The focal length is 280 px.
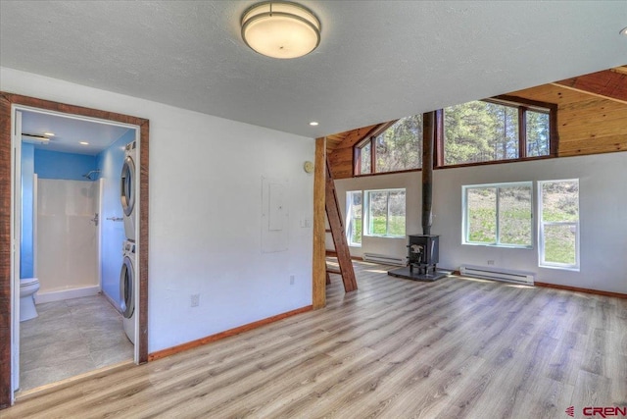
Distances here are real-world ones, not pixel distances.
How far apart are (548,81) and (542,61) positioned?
39 centimetres

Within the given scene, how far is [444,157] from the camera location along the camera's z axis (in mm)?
6602

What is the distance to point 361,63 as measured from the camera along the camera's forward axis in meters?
1.86

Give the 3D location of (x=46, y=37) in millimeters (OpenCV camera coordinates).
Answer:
(-1507, -968, 1604)

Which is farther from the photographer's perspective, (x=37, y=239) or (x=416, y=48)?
(x=37, y=239)

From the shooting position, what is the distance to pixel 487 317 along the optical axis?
3633mm

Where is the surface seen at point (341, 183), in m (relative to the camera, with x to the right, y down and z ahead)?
(0.84, -0.80, 8.55)

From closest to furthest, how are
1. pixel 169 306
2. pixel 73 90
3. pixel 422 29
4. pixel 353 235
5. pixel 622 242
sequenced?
pixel 422 29, pixel 73 90, pixel 169 306, pixel 622 242, pixel 353 235

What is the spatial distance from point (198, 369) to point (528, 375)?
2.73 metres

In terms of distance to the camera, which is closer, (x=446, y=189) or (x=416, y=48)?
(x=416, y=48)

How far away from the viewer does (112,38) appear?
63.3 inches

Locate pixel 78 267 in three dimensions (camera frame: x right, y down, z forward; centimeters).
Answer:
(-370, 91, 448)

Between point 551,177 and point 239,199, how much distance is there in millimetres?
5429

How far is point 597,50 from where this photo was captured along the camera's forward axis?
1.68m

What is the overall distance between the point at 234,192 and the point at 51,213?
3.34 meters

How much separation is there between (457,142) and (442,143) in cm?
32

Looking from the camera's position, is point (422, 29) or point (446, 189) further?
point (446, 189)

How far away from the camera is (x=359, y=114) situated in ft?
9.62

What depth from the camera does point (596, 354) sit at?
2.64 metres

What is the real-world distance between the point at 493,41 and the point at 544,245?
16.8ft

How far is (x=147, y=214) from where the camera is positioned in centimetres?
252

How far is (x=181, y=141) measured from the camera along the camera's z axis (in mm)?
2754

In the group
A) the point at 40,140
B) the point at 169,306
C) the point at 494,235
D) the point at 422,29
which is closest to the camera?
the point at 422,29
